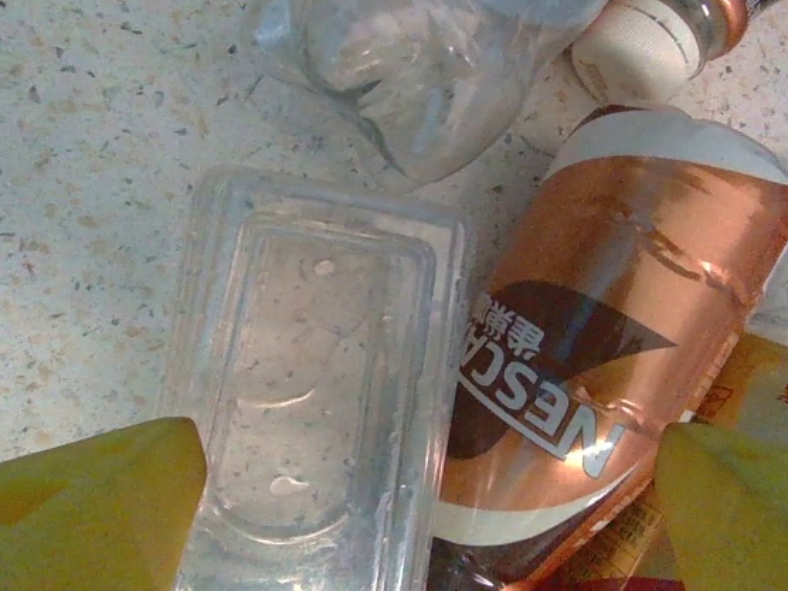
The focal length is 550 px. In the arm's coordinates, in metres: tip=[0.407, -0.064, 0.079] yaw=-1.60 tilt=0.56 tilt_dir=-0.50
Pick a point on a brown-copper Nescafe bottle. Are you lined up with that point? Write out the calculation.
Brown-copper Nescafe bottle: pixel (656, 228)
Spot straight below the gripper: (364, 375)
Offset right in the image ≈ 0.051 m
Offset up in the image ≈ 0.039 m
Image right, in the arm's axes = (cos(yaw), sin(yaw)) = (cos(-1.60), sin(-1.60)) = (-0.029, -1.000)
Image up, in the arm's axes = (-sin(yaw), cos(yaw)) = (1.000, -0.029)
Move = offset right × image right + offset up × image up = 0.051 × (-0.029, -1.000) + 0.039 × (1.000, -0.029) = (0.038, -0.052) m
New position = tip + move = (0.407, -0.064) + (0.038, -0.052) = (0.445, -0.116) m
Distance to move = √(0.038² + (-0.052)²) = 0.064 m
Lined up (within 0.02 m)? 0.064 ≥ 0.02, so no
